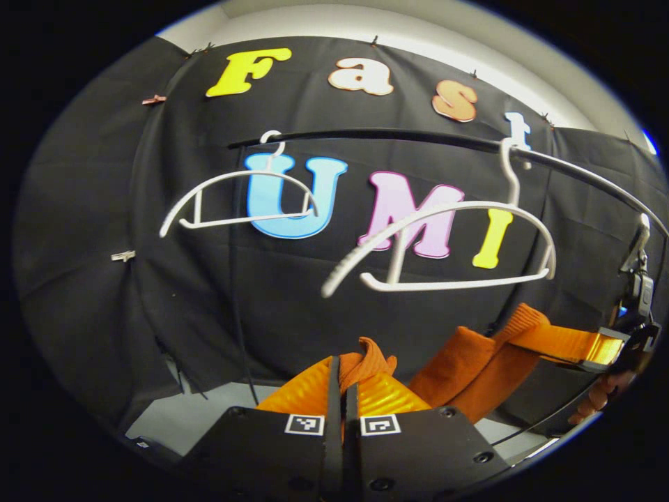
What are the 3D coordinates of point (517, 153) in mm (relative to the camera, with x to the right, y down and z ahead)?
(204, -127, 163)

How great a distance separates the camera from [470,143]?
194 millimetres

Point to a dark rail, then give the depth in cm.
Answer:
(385, 134), 25.0 cm

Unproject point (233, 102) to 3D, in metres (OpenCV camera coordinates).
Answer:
(-0.376, -0.616, 0.573)

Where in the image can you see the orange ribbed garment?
[477, 359]

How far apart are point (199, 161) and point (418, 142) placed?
78.7cm

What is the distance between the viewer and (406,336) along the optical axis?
85.6cm

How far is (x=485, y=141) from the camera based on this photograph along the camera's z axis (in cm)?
18.2

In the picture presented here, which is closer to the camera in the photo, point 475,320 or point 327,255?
point 327,255

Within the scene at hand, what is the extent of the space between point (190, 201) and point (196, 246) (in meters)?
0.189

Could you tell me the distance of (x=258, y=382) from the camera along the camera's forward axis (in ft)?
3.381

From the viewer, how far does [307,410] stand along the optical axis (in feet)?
0.236

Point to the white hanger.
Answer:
(447, 237)

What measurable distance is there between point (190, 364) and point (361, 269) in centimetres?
108.1

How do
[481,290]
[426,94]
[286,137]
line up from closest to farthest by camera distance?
[286,137] → [426,94] → [481,290]

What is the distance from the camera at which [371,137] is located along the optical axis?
263 millimetres

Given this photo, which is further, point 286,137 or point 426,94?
point 426,94

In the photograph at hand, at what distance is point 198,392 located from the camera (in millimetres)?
908

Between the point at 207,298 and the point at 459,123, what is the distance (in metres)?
1.307

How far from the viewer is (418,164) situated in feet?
2.273
